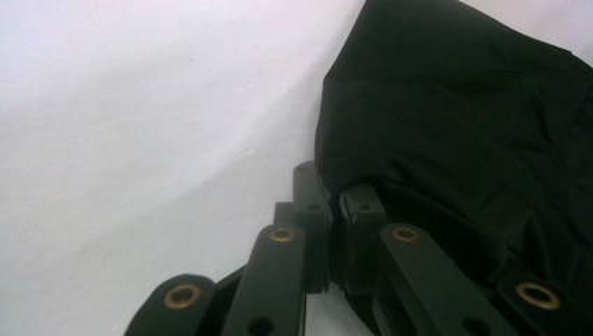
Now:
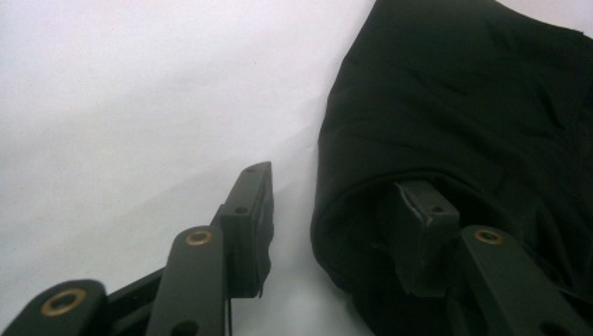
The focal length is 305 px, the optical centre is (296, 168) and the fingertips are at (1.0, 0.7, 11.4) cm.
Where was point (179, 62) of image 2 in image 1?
[103, 60]
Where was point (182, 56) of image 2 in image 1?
[107, 53]
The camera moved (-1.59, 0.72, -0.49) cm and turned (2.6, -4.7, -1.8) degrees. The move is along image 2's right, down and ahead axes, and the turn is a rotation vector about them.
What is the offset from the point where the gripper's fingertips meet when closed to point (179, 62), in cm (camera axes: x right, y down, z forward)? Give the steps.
Match in image 1: (103, 60)
Lens distortion: small
Without the rotation = (103, 60) rotated by (-2.6, 4.7, 1.8) degrees = (142, 75)
Parallax in x = 142 - 179 = -37 px
Pixels from centre = 142 - 296 = -154 px
Depth = (focal length * move right - pixels from centre * move ahead) / parallax = (305 * (-1.59) - (-154) * (-0.49)) / (-37) = (-484.95 - 75.46) / (-37) = -560.41 / (-37) = 15.1 cm
Right of the camera = (x - centre x) * depth / focal length = (179 - 296) * 15.1 / 305 = -5.8 cm
Down from the camera = (y - centre y) * depth / focal length = (62 - 168) * 15.1 / 305 = -5.2 cm
Offset = (right, down, depth) - fingertips = (-5.8, -5.2, 15.1) - (1.0, 0.7, 11.4) = (-6.8, -5.9, 3.7) cm
Between the fingers? no
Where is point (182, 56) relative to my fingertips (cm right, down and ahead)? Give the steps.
Match in image 1: (107, 53)
Lens distortion: small
Without the rotation = (107, 53) rotated by (-2.6, 4.7, 1.8) degrees = (146, 68)
Parallax in x = 146 - 182 = -36 px
Pixels from centre = 146 - 296 = -150 px
Depth = (focal length * move right - pixels from centre * move ahead) / parallax = (305 * (-1.59) - (-150) * (-0.49)) / (-36) = (-484.95 - 73.5) / (-36) = -558.45 / (-36) = 15.5 cm
Right of the camera = (x - centre x) * depth / focal length = (182 - 296) * 15.5 / 305 = -5.8 cm
Down from the camera = (y - centre y) * depth / focal length = (56 - 168) * 15.5 / 305 = -5.7 cm
Offset = (right, down, depth) - fingertips = (-5.8, -5.7, 15.5) - (1.0, 0.7, 11.4) = (-6.8, -6.4, 4.1) cm
Between the fingers? no
